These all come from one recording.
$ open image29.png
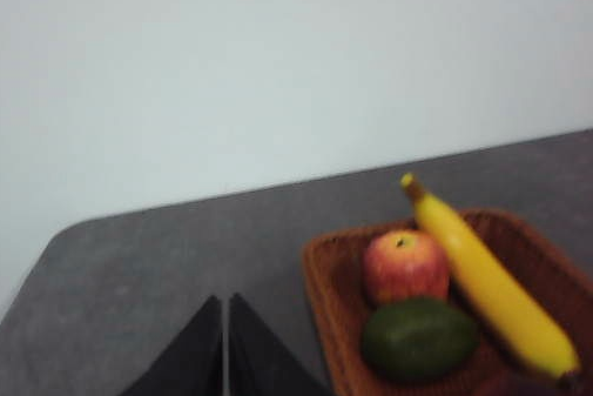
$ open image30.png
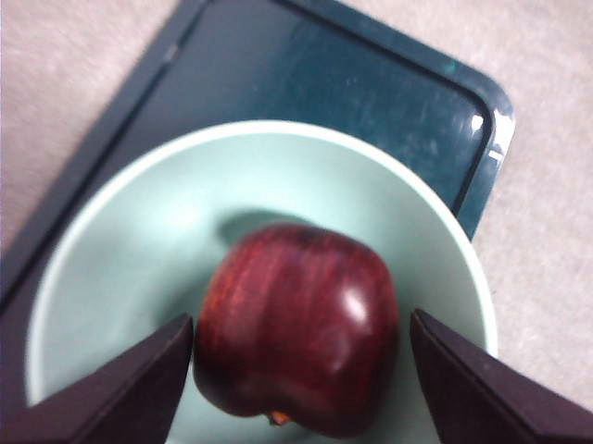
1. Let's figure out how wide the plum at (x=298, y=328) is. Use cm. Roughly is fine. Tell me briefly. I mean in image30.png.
The width of the plum at (x=298, y=328) is 5 cm.
